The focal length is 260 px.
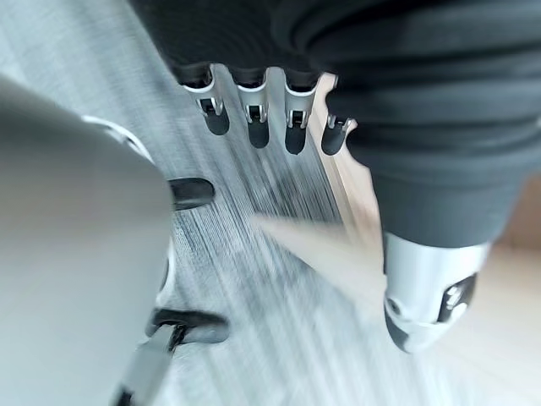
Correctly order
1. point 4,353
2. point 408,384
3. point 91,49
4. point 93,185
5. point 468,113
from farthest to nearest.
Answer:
point 408,384 > point 91,49 > point 93,185 > point 4,353 > point 468,113

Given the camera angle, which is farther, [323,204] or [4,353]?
[323,204]

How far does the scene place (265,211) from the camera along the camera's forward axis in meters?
0.652

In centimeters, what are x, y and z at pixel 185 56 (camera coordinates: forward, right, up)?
(8.2, -2.8, 4.9)

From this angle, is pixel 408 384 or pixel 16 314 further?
pixel 408 384

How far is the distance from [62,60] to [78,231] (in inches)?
23.38

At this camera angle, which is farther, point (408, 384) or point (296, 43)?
point (408, 384)

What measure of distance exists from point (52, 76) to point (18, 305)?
615 mm

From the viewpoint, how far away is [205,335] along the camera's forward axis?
2.015 ft

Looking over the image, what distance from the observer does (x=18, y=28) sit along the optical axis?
1.657 feet

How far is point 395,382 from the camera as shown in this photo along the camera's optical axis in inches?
30.90

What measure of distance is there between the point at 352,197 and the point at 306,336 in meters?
0.377

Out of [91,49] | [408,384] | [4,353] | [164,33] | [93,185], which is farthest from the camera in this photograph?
[408,384]

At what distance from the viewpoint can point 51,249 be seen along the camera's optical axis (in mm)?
126

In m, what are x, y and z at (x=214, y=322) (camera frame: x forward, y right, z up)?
(0.623, -0.147, -0.245)

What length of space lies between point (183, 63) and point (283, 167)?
1.902 ft

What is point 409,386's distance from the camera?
0.801 m

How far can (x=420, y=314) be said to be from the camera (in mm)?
79

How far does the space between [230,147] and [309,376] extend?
2.036 ft

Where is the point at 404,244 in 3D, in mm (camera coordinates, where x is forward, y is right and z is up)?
(68, 32, -7)

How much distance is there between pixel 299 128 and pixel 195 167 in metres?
0.474

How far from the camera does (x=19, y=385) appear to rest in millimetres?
116

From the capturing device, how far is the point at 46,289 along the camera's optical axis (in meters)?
0.125
